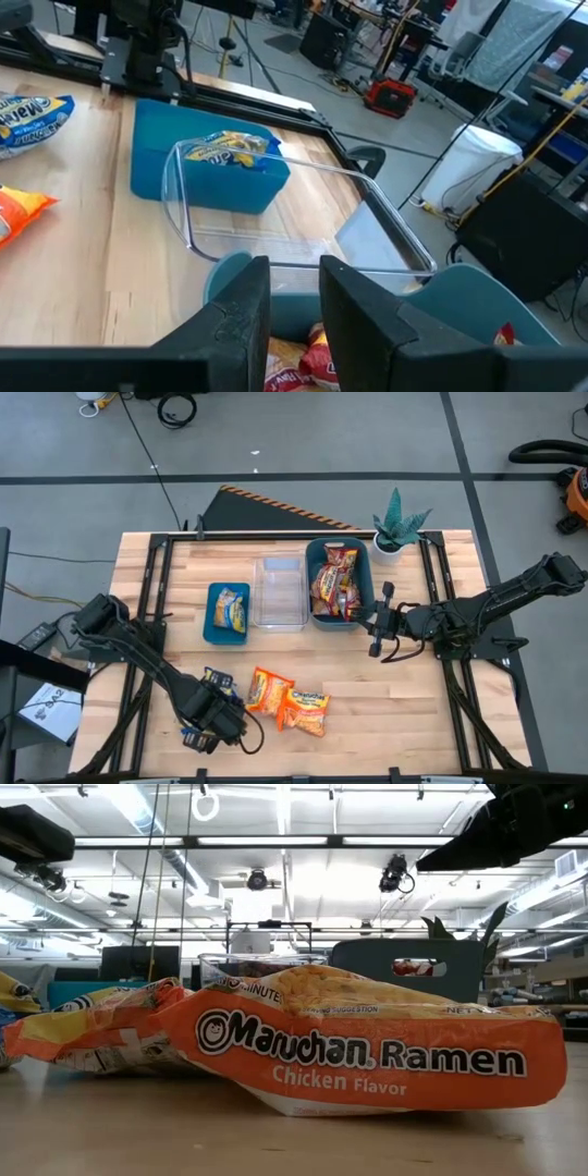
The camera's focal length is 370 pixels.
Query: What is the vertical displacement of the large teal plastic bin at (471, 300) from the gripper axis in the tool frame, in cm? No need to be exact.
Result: down by 14
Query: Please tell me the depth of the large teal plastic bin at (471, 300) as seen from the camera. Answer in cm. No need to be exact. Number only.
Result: 32
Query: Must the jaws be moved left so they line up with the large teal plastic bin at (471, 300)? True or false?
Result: false
